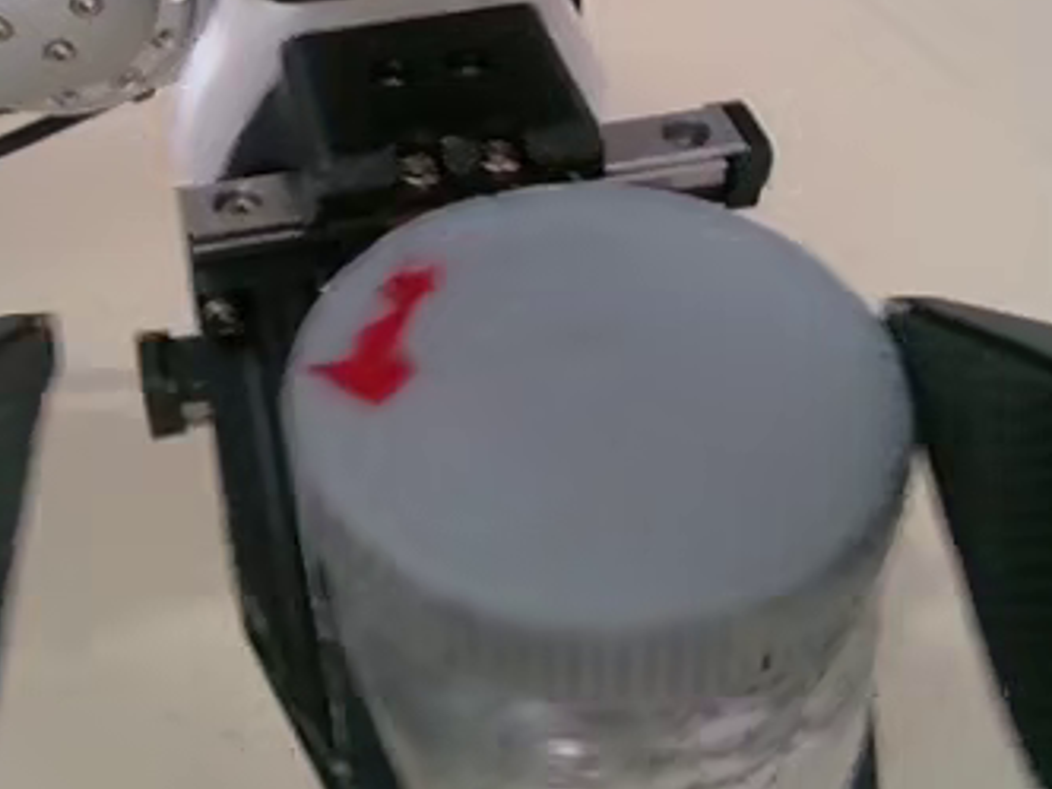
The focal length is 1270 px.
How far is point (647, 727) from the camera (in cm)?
8.7
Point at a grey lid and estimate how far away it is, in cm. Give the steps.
Location: (619, 480)
Edge pixels: (287, 380), (899, 502)
Span in the image = √((899 − 287)² + (502 − 380)²) = 624 px
Real span ≈ 4.6 cm
Depth = focal length × real span ÷ span in the image = 1270 × 4.6 ÷ 624 = 9.4 cm
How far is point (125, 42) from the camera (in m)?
0.23
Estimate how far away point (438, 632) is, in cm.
8.6
